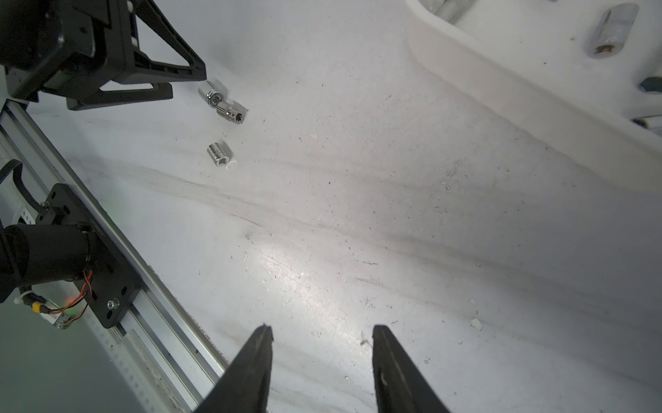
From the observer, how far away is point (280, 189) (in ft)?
0.775

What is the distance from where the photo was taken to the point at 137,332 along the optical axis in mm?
274

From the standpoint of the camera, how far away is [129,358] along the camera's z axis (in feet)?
0.896

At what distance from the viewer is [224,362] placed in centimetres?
24.0

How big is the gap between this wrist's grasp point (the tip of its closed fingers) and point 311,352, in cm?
14.2

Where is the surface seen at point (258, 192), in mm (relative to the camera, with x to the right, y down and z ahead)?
(-68, -14, 243)

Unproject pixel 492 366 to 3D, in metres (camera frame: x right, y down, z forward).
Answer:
(0.129, 0.114, 0.176)

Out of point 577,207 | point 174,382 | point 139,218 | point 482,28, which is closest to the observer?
point 577,207

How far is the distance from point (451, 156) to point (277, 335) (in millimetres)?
221

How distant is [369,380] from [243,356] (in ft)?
0.555

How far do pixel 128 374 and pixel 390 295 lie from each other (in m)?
0.316

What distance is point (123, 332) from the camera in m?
0.281

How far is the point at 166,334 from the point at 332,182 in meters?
0.247

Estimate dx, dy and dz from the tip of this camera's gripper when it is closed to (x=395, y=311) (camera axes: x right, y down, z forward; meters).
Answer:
(0.062, 0.033, 0.103)

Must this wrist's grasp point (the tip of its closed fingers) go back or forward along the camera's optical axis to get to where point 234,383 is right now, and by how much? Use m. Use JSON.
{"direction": "back", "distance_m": 0.031}

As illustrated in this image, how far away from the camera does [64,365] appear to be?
11.90 inches

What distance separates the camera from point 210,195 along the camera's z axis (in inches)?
10.21

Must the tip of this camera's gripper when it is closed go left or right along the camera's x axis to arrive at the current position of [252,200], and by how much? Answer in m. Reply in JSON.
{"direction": "left", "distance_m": 0.074}

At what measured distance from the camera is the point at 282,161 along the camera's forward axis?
0.780 feet

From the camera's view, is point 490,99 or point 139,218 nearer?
point 490,99

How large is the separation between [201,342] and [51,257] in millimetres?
183

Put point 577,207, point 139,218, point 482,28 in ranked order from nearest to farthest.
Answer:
point 577,207 < point 482,28 < point 139,218

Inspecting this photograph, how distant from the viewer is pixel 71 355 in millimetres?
300

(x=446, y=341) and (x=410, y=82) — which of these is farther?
(x=410, y=82)

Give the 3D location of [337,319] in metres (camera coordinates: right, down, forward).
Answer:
(0.013, 0.096, 0.211)

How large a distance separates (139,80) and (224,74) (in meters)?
0.104

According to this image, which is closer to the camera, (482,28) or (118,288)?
(482,28)
